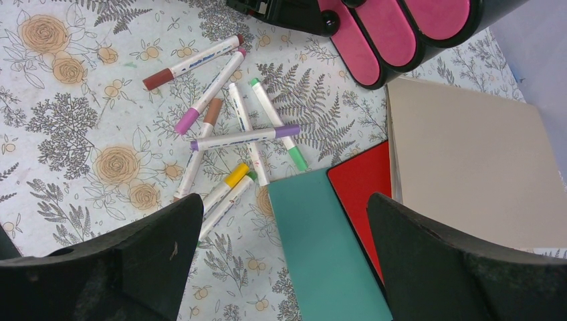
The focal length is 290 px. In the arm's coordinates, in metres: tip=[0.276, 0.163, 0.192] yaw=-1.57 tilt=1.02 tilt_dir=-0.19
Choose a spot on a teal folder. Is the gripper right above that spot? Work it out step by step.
Teal folder: pixel (321, 247)
Going straight down, the gripper lands at: (238, 198)
Gap right in the picture ≈ 0.101 m
Gap up in the picture ≈ -0.058 m
Picture right, in the arm's axes = (cos(yaw), sin(yaw)) = (cos(-1.57), sin(-1.57)) = (0.001, -1.000)
Picture up, in the arm's axes = (-sin(yaw), cos(yaw)) = (1.000, 0.001)
Move = gap right * picture right + gap up * picture up = 0.101 * (0.001, -1.000) + (-0.058) * (1.000, 0.001) = (-0.058, -0.101) m
New position = tip + move = (0.276, 0.163) + (-0.058, -0.101) = (0.218, 0.062) m
Length of the move = sqrt((-0.058)^2 + (-0.101)^2) = 0.116 m
Lined up (within 0.02 m)? 0.116 >= 0.02, so no
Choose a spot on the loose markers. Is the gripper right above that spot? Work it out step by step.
Loose markers: pixel (243, 115)
Going straight down, the gripper lands at: (238, 198)
Gap right in the picture ≈ 0.003 m
Gap up in the picture ≈ 0.094 m
Picture right, in the arm's axes = (cos(yaw), sin(yaw)) = (cos(-1.57), sin(-1.57)) = (0.001, -1.000)
Picture up, in the arm's axes = (-sin(yaw), cos(yaw)) = (1.000, 0.001)
Move = gap right * picture right + gap up * picture up = 0.003 * (0.001, -1.000) + 0.094 * (1.000, 0.001) = (0.094, -0.003) m
New position = tip + move = (0.276, 0.163) + (0.094, -0.003) = (0.370, 0.160) m
Length of the move = sqrt(0.094^2 + (-0.003)^2) = 0.094 m
Lined up (within 0.02 m)? 0.094 >= 0.02, so no
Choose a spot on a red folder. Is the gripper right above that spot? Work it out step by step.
Red folder: pixel (361, 180)
Going straight down, the gripper lands at: (238, 198)
Gap right in the picture ≈ 0.155 m
Gap up in the picture ≈ 0.022 m
Picture right, in the arm's axes = (cos(yaw), sin(yaw)) = (cos(-1.57), sin(-1.57)) = (0.001, -1.000)
Picture up, in the arm's axes = (-sin(yaw), cos(yaw)) = (1.000, 0.001)
Move = gap right * picture right + gap up * picture up = 0.155 * (0.001, -1.000) + 0.022 * (1.000, 0.001) = (0.022, -0.155) m
New position = tip + move = (0.276, 0.163) + (0.022, -0.155) = (0.298, 0.008) m
Length of the move = sqrt(0.022^2 + (-0.155)^2) = 0.157 m
Lined up (within 0.02 m)? 0.157 >= 0.02, so no
